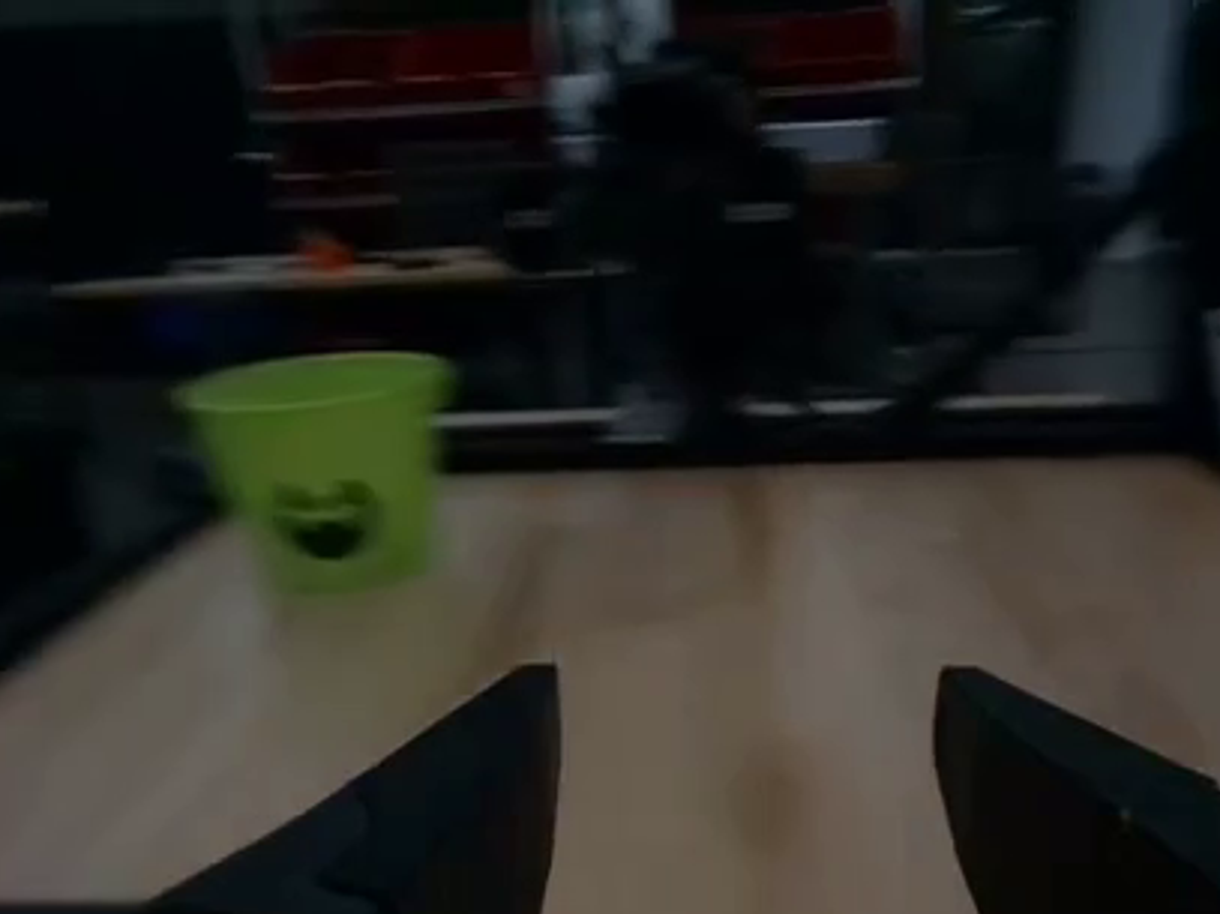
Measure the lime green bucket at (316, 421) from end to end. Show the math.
True span ≈ 12.4 cm
Endpoints: (217, 471), (436, 471)
Span in pixels = 436 − 217 = 219 px
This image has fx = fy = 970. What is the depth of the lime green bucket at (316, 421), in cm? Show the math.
Distance = focal length × true span / span in pixels = 970 × 12.4 / 219 = 54.9 cm
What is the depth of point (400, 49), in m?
3.995
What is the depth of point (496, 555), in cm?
61.6
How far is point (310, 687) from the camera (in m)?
0.477
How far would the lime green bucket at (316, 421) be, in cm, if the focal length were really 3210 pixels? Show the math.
Distance = focal length × true span / span in pixels = 3210 × 12.4 / 219 = 181.8 cm
